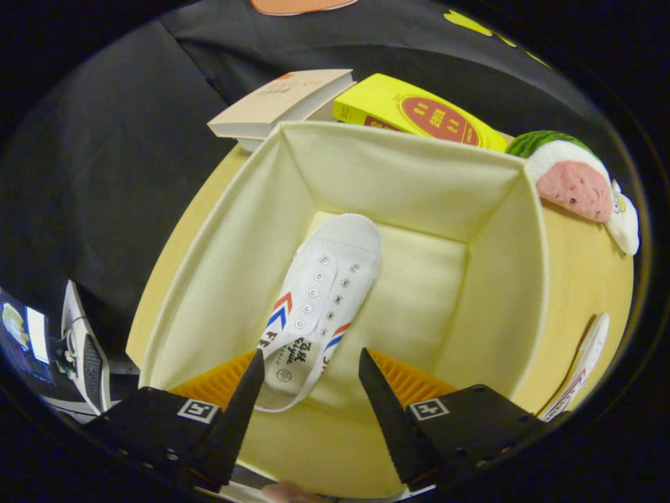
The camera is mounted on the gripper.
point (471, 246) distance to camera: 22 cm
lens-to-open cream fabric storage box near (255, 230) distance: 17 cm
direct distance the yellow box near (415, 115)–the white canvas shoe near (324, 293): 29 cm
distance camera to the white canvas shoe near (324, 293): 21 cm
